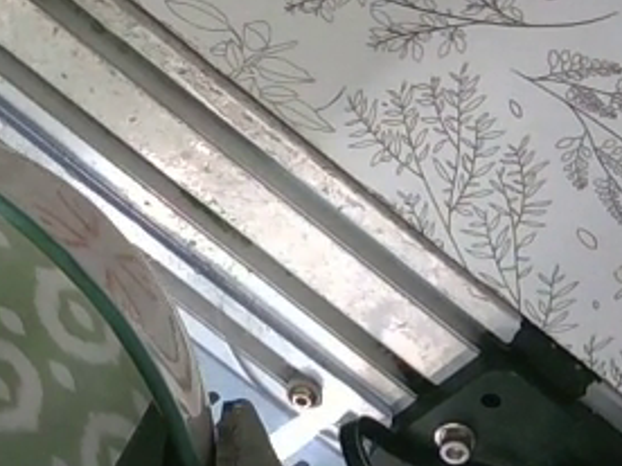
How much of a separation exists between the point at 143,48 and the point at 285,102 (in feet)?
0.15

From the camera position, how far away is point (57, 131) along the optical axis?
0.29m

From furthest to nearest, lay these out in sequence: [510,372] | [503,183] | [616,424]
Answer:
1. [510,372]
2. [503,183]
3. [616,424]

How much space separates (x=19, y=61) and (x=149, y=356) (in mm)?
208

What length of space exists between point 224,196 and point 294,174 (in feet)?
0.09

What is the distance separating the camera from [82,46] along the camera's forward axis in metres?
0.27

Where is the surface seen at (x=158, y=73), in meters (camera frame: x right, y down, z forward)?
(-0.048, -0.050, 0.271)

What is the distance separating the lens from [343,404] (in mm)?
338

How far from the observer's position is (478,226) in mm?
299

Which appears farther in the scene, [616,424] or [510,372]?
[510,372]

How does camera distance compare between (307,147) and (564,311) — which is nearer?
(307,147)

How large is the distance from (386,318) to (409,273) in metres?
0.02

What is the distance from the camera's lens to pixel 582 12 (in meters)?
0.24

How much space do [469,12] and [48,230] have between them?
6.46 inches

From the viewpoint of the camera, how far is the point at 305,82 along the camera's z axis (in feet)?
0.87

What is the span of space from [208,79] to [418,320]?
0.393 feet

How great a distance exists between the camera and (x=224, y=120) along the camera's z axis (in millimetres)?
277

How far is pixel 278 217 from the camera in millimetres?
294

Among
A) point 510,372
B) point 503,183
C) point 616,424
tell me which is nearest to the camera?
point 616,424

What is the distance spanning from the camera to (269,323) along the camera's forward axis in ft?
1.05

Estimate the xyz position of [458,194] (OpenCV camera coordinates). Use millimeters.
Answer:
(44, -12, 279)

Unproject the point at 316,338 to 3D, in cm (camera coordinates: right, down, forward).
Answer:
(0.1, 3.7, 32.1)
